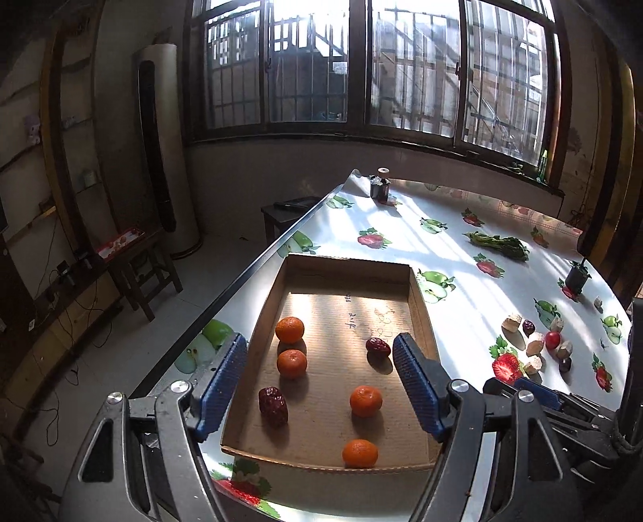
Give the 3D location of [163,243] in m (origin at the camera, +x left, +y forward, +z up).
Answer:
(0.977, 1.315, 0.165)

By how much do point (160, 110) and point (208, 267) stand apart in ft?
4.04

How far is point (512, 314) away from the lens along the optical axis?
0.965 ft

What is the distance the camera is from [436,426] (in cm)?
6.5

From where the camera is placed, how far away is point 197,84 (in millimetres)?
1370

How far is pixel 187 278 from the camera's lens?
158.9 centimetres

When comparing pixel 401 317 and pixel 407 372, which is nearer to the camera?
pixel 407 372

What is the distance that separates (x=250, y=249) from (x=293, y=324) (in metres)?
1.70

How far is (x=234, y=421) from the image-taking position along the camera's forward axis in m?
0.20

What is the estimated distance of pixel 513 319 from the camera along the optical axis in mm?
288

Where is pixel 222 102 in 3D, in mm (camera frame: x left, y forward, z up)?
(807, 1567, 1377)

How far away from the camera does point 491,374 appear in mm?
249

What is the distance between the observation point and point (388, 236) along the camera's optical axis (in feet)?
1.75

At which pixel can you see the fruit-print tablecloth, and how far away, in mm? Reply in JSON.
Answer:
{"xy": [449, 241], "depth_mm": 524}

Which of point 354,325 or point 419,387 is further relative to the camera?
point 354,325

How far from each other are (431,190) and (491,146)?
35.30 inches

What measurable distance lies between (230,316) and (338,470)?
23.9 cm

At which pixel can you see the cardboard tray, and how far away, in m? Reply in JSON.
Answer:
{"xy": [418, 298], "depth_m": 0.331}

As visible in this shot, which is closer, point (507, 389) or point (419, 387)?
point (419, 387)
